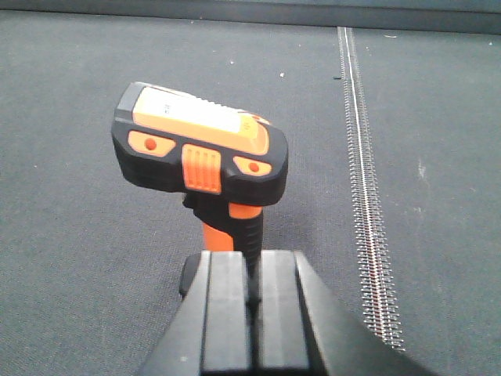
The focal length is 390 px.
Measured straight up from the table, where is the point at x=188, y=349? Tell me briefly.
Its height is 22.2 centimetres.
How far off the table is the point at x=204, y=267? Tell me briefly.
It's 21.0 centimetres up.
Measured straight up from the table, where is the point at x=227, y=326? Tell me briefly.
It's 21.8 centimetres up.
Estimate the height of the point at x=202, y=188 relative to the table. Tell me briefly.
It's 14.3 centimetres up.
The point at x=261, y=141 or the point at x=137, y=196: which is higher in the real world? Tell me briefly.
The point at x=261, y=141 is higher.
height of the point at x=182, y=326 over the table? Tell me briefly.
It's 21.9 centimetres up.
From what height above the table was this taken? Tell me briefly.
It's 29.8 centimetres up.
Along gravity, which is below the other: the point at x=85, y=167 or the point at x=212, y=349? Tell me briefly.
It's the point at x=85, y=167.
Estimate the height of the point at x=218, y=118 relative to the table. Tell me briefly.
It's 16.9 centimetres up.
